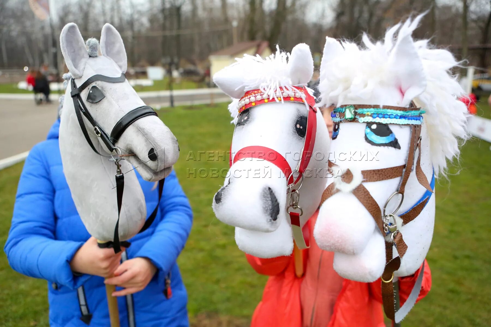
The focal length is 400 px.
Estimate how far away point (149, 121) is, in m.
0.602
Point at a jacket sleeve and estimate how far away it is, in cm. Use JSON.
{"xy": [39, 228], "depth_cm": 78.2}
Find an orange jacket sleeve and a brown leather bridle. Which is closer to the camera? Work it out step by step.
Orange jacket sleeve: at (405, 285), depth ≈ 72.6 cm
Brown leather bridle: at (376, 208), depth ≈ 55.5 cm
Comparison: 55.5 < 72.6
Answer: brown leather bridle
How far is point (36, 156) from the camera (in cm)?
83.5
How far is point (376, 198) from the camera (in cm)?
56.1
